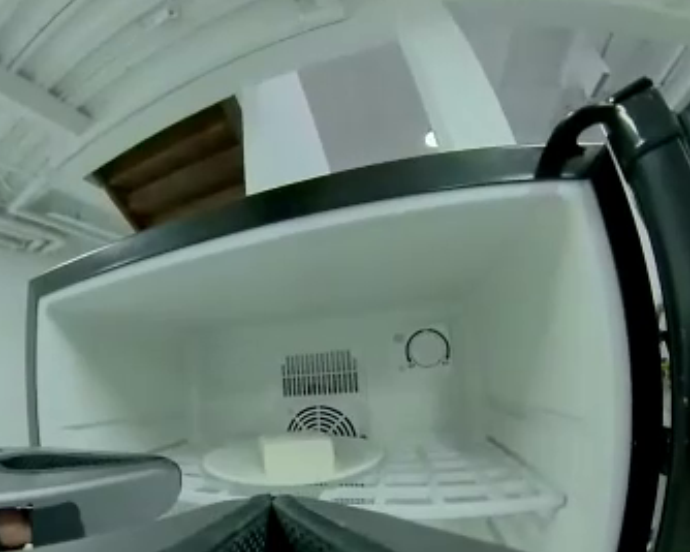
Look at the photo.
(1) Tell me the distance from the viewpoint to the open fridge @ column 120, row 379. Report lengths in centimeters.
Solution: I'd say 26.6 cm.
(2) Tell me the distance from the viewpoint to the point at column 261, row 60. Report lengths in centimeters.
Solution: I'd say 185.1 cm.
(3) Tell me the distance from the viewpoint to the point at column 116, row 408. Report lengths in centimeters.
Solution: I'd say 24.8 cm.
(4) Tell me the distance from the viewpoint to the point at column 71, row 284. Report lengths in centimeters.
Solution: I'd say 21.0 cm.
